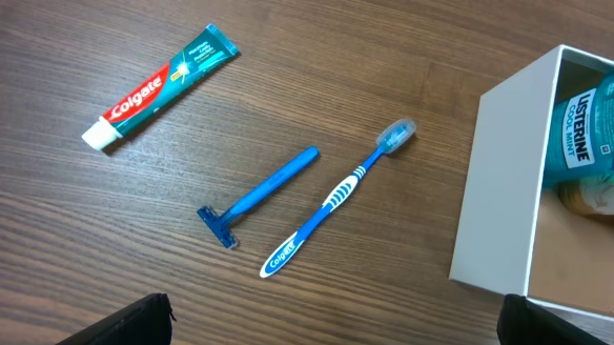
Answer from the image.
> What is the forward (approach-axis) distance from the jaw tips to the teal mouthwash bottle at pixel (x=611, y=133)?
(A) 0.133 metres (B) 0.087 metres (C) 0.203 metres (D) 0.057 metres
(A) 0.133 metres
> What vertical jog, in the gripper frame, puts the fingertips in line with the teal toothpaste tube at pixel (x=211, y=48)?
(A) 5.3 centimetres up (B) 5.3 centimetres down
(A) 5.3 centimetres up
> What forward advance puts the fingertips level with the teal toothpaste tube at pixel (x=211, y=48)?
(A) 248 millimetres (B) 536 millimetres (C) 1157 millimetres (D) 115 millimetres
(A) 248 millimetres
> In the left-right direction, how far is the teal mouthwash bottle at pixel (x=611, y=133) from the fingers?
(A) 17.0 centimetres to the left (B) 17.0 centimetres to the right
(B) 17.0 centimetres to the right
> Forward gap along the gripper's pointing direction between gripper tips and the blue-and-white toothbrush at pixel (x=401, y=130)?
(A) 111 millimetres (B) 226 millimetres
(B) 226 millimetres
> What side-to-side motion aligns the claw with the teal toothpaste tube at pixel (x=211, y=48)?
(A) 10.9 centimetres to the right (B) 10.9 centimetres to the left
(B) 10.9 centimetres to the left
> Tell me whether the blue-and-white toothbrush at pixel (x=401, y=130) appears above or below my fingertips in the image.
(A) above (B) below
(A) above
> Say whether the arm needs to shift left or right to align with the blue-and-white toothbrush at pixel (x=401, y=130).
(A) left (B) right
(B) right
